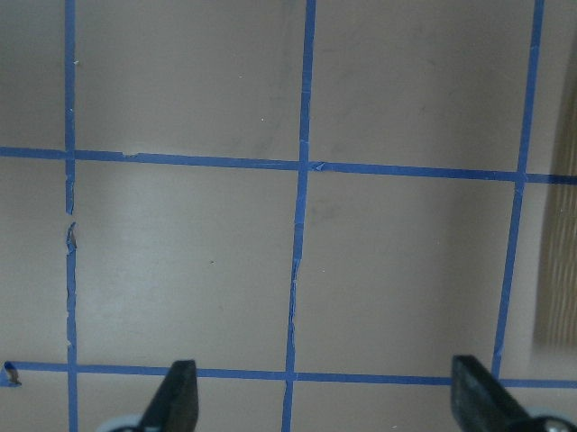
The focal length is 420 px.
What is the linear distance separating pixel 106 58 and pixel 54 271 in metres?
0.23

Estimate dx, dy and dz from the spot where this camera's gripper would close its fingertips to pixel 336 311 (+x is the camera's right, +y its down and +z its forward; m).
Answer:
(0.040, 0.051, 0.313)

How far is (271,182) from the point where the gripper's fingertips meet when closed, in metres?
0.31

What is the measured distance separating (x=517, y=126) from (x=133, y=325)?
473 mm

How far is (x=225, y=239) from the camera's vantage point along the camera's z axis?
0.46 meters

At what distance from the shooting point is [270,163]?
1.472 feet

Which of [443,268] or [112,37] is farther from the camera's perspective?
[443,268]

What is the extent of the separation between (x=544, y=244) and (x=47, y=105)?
0.56 meters

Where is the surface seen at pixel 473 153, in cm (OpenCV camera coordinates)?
(19.8, -6.8, 45.3)

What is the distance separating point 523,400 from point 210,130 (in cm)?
48.0

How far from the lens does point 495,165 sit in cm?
45.5

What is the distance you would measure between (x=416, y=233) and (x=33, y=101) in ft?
1.41

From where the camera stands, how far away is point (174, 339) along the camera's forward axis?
1.551 ft

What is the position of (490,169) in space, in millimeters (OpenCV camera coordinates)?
(218, -51, 456)

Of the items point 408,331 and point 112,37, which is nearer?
point 112,37

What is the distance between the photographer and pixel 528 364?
48.9 centimetres

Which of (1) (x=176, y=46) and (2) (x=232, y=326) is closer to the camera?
(1) (x=176, y=46)

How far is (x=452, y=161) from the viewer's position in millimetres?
454

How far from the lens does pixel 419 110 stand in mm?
445

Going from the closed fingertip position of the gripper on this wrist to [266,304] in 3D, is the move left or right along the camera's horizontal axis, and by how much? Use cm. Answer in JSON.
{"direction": "left", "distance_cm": 3.9}

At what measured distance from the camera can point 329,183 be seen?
453 millimetres

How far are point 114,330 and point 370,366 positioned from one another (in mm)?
292

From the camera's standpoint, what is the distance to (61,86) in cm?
43.2

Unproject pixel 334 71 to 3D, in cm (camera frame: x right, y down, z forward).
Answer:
(4.5, -15.1, 43.7)

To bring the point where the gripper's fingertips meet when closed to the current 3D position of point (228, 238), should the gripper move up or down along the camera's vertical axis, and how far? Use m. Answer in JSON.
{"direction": "up", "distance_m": 0.034}
